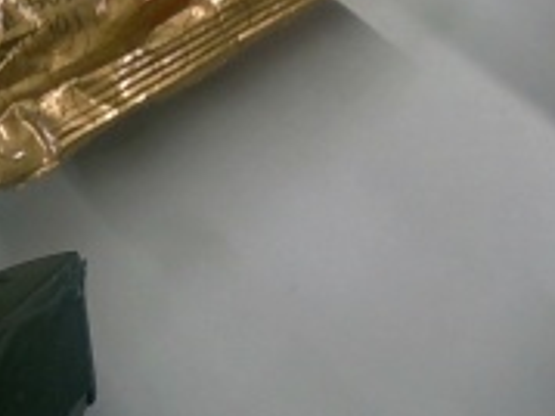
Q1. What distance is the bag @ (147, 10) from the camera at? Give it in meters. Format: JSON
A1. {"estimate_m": 0.127}

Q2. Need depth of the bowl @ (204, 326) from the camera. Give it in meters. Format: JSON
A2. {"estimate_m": null}

